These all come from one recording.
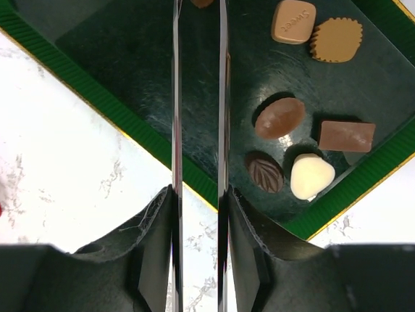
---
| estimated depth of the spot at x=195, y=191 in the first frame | 21.9 cm |
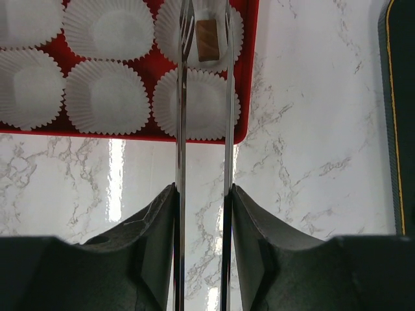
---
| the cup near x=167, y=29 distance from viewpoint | 22.9 cm |
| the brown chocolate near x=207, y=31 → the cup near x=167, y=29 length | 3.7 cm |
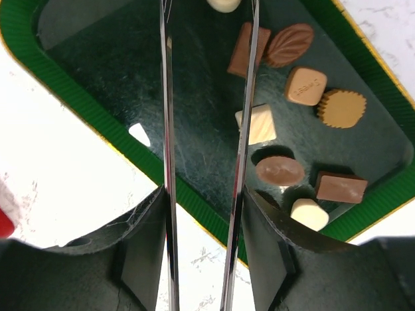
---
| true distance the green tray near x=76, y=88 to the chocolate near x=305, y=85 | 17.6 cm |
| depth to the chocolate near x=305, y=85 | 18.8 cm |
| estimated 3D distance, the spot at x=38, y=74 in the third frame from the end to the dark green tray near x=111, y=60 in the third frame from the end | 6.6 cm |
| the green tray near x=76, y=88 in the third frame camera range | 20.5 cm |
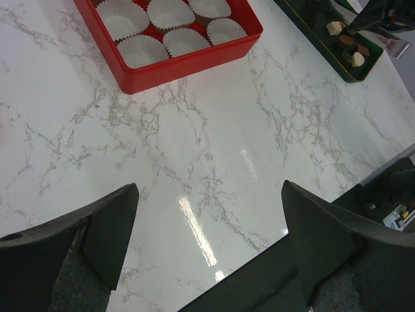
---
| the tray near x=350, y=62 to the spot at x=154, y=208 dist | 52.7 cm |
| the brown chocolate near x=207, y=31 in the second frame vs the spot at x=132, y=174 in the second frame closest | the brown chocolate near x=207, y=31 in the second frame |
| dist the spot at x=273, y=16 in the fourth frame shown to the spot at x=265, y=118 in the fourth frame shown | 24.4 cm |
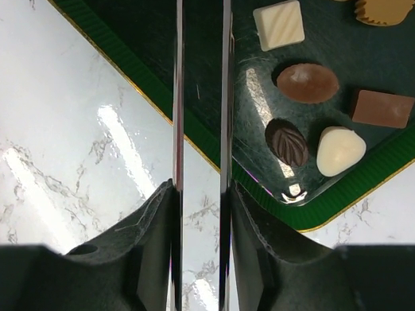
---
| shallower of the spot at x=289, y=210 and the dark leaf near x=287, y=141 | the dark leaf near x=287, y=141 |
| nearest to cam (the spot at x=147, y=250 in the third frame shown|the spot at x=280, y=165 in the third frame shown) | the spot at x=147, y=250 in the third frame shown |
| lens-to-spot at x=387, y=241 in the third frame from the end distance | 3.5 cm |
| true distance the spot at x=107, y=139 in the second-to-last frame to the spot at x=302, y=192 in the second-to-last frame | 29.8 cm |
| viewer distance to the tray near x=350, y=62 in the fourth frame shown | 56.3 cm |
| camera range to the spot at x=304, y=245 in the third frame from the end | 6.9 cm |
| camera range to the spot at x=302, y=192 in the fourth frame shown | 12.0 cm |
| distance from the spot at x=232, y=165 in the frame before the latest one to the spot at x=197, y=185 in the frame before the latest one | 6.8 cm |
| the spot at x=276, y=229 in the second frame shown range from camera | 8.4 cm |
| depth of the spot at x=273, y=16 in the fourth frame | 53.3 cm |
